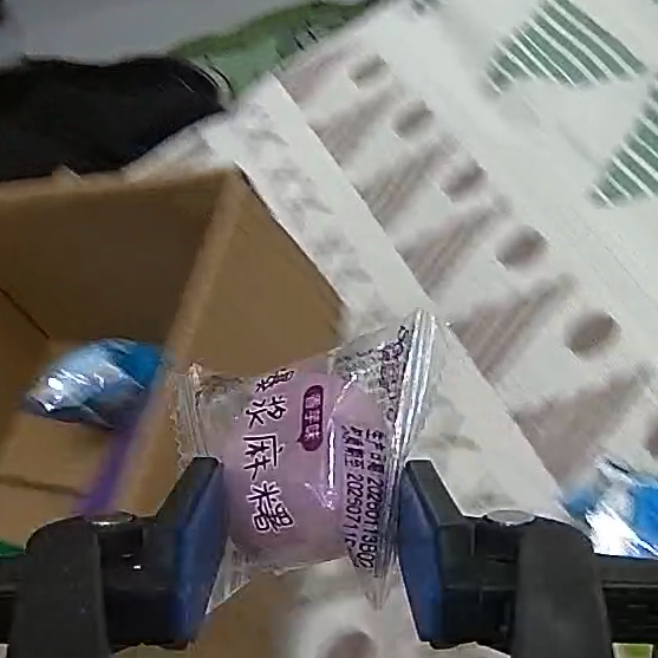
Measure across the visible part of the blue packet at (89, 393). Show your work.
Real span ≈ 3.3 cm
Opposite edges: (84, 423), (99, 340)
Apparent span = √((99 − 84)² + (423 − 340)²) = 84 px
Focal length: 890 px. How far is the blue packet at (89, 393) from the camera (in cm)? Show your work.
Depth = focal length × real span / apparent span = 890 × 3.3 / 84 = 35.0 cm
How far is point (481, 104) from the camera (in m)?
0.373
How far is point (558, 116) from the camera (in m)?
0.355
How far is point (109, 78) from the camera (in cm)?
107.1
